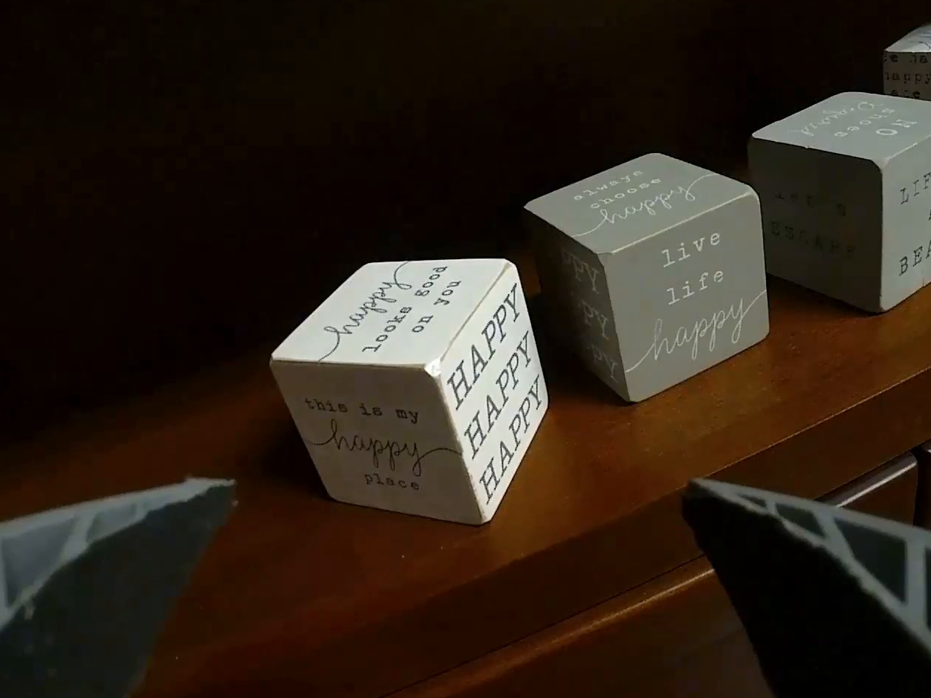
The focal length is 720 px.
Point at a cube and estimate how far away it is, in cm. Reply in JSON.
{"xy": [412, 384], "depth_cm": 25.1}
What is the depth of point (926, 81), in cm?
38.6
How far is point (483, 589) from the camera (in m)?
0.254
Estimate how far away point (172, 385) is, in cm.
45.5
